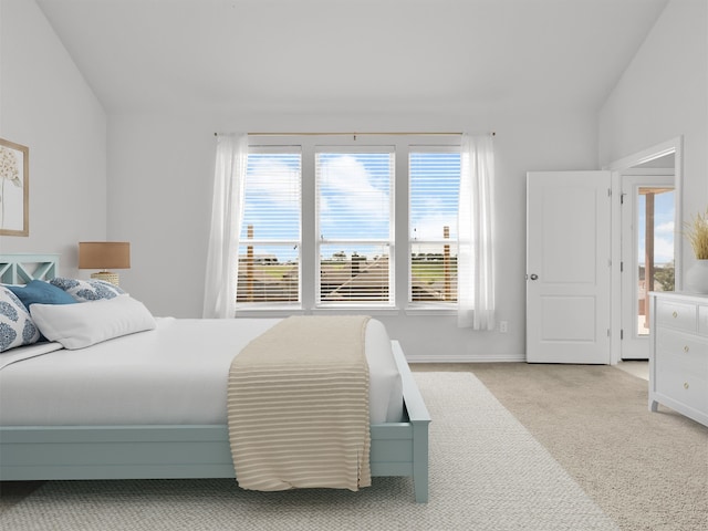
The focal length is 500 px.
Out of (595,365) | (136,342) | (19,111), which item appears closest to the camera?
(136,342)

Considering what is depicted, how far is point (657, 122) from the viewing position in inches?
164

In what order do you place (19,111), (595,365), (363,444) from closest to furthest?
(363,444) → (19,111) → (595,365)

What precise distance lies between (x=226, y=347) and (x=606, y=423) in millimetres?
2472

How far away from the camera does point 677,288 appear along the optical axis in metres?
3.88

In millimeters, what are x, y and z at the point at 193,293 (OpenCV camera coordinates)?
(-1662, 291, 5113)

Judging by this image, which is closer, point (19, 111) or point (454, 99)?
point (19, 111)

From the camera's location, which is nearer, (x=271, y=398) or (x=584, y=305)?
(x=271, y=398)

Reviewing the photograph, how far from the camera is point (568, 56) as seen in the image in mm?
4609

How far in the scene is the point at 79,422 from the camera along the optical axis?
2.08 meters

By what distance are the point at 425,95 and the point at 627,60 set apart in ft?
6.14

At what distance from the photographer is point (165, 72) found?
470cm

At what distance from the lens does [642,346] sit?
5.14 m

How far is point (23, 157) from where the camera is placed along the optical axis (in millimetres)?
3840

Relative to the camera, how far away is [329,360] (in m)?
2.14

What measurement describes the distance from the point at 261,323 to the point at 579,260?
3.31 m

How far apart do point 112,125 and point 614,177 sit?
16.7 ft

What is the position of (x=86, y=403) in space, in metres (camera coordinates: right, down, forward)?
(-1.12, 0.58, 2.08)

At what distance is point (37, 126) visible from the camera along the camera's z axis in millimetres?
4023

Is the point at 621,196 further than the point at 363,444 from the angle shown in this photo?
Yes

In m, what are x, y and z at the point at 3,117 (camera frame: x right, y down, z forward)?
(-2.58, -1.09, 3.65)

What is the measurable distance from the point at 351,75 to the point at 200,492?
3.82m

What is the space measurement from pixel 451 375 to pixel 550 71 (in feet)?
9.93
